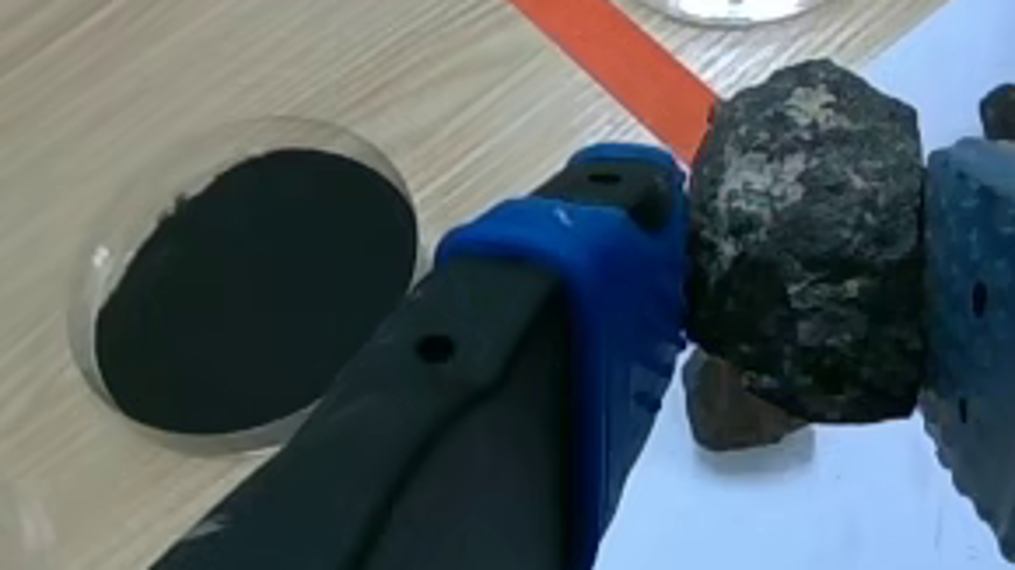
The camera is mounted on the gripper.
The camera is 286 mm above the table.
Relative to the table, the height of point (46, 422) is 0 mm.
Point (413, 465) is 205 mm above the table.
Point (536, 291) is 192 mm above the table.
